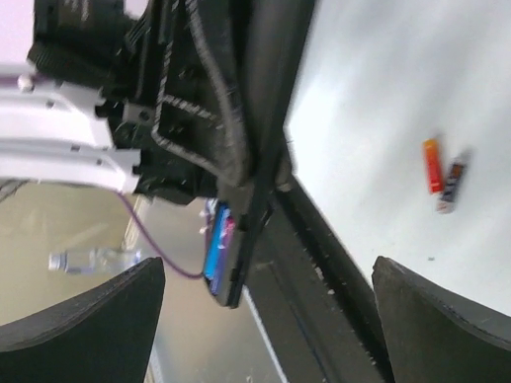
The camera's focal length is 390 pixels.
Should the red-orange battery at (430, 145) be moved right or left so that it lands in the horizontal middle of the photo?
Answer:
Left
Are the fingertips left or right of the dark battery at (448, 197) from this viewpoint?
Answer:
Left
